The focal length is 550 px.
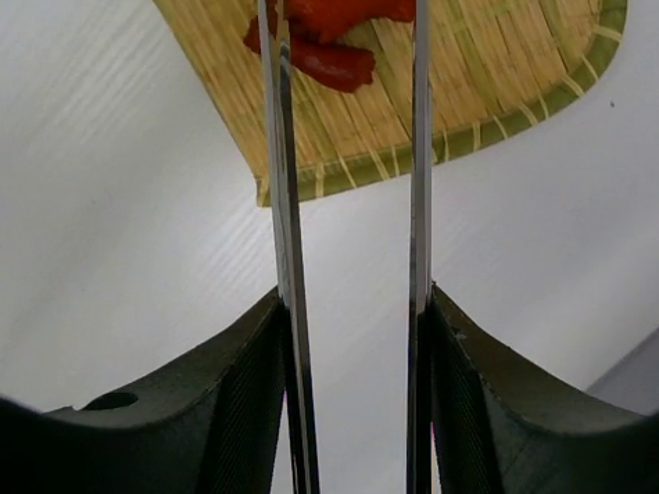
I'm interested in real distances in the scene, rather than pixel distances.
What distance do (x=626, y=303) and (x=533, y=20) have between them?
0.203 metres

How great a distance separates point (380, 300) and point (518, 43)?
6.67 inches

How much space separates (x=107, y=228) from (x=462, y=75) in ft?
0.696

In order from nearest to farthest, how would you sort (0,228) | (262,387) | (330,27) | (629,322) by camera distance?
(262,387)
(330,27)
(0,228)
(629,322)

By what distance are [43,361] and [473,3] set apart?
325mm

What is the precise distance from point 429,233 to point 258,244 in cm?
10.1

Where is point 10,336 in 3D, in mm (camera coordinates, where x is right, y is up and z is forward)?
(-190, -53, 339)

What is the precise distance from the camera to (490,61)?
27.2cm

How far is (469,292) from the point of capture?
0.344 meters

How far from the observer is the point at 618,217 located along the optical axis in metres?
0.328

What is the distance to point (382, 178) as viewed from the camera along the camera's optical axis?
0.273 metres

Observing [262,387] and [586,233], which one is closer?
[262,387]

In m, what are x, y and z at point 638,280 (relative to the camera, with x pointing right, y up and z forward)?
(0.206, -0.023, 0.348)

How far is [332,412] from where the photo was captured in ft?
1.235

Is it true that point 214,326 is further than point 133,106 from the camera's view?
Yes

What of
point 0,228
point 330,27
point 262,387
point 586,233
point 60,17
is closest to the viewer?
point 262,387

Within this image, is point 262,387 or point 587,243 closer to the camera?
point 262,387

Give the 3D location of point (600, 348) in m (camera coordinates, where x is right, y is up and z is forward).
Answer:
(0.189, -0.071, 0.369)

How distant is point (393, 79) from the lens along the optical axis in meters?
0.274

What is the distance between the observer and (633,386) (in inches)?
15.12

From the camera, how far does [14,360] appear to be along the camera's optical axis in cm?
34.6

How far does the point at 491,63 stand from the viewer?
0.272m

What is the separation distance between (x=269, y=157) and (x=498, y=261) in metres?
0.159
